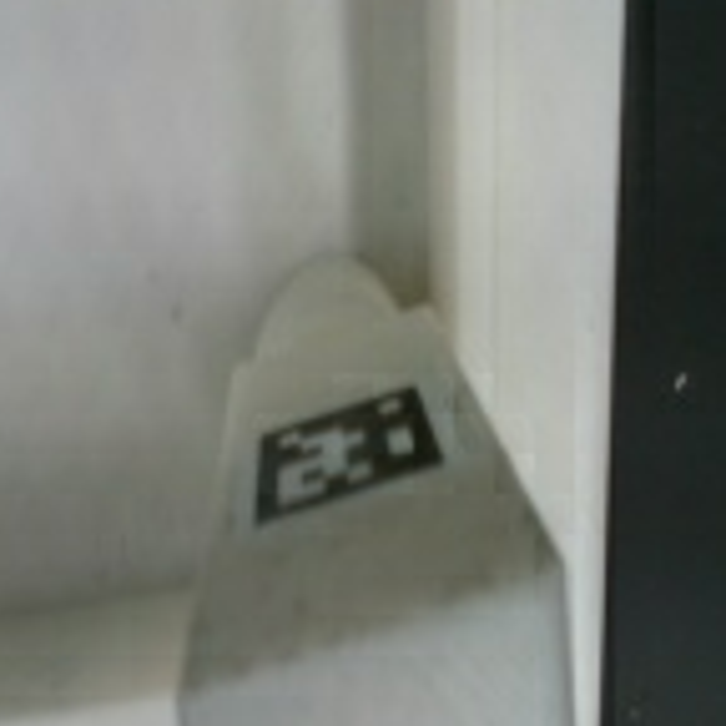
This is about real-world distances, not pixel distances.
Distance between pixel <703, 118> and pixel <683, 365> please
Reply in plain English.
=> 0.029 m
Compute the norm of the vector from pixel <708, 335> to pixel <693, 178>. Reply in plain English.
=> Roughly 0.020 m.
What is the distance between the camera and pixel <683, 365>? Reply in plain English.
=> That's 0.168 m.
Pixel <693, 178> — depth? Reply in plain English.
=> Roughly 0.162 m.
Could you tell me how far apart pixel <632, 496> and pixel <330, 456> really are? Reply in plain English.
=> Approximately 0.102 m.
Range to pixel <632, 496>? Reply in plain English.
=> I'd estimate 0.171 m.
